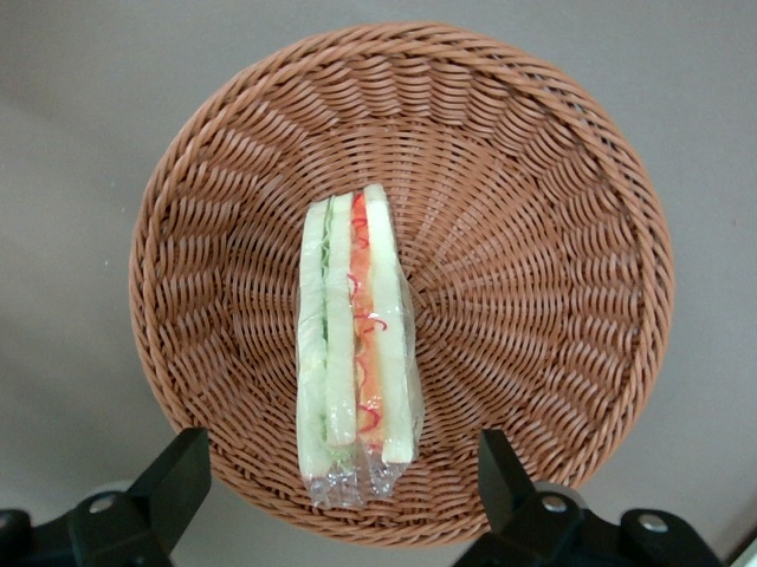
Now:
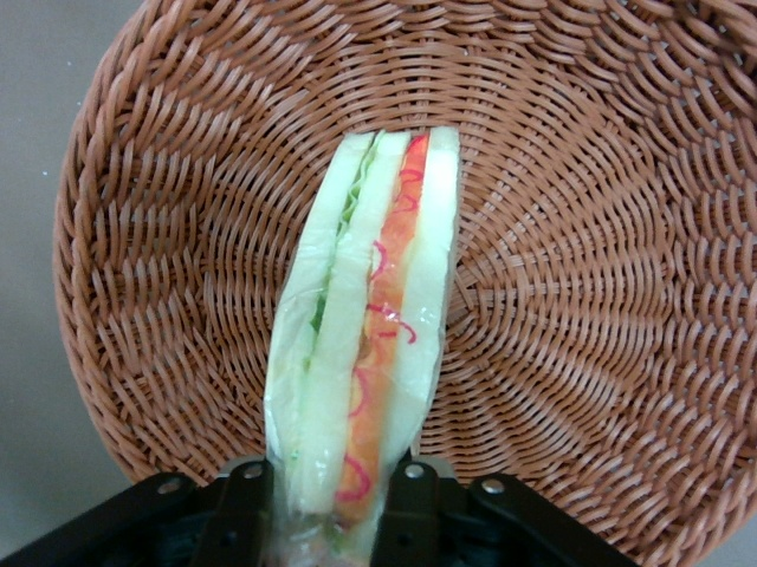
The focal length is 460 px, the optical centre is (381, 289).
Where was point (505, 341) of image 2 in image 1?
[454, 325]
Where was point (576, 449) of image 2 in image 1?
[526, 395]
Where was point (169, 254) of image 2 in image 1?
[206, 305]
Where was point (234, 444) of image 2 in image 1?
[275, 434]
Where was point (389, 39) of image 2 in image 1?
[332, 130]
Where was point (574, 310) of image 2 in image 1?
[498, 294]
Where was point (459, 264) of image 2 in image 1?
[410, 277]
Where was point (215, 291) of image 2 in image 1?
[242, 324]
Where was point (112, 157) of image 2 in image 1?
[160, 249]
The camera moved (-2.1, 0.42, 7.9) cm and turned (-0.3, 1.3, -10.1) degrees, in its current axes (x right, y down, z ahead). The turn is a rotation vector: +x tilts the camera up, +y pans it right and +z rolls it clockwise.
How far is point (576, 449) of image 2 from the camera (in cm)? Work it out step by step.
In image 1: (526, 395)
Lens distortion: small
Without the rotation = (526, 395) rotated by (0.3, -1.3, 10.1) degrees = (494, 414)
Parallax in x = 494 - 576 = -82 px
Pixels from centre = 494 - 381 = 113 px
Depth = (focal length · move right - pixels from centre · move ahead) / parallax = (460 · (-2.1) - 113 · 7.9) / (-82) = (-966 - 892.7) / (-82) = -1858.7 / (-82) = 22.7 cm
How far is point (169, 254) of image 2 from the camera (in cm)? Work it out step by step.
In image 1: (206, 305)
Lens distortion: small
Without the rotation = (206, 305) rotated by (0.3, -1.3, 10.1) degrees = (194, 271)
Parallax in x = 194 - 169 = 25 px
Pixels from centre = 194 - 381 = -187 px
Depth = (focal length · move right - pixels from centre · move ahead) / parallax = (460 · (-2.1) - (-187) · 7.9) / 25 = (-966 - (-1477.3)) / 25 = 511.3 / 25 = 20.5 cm
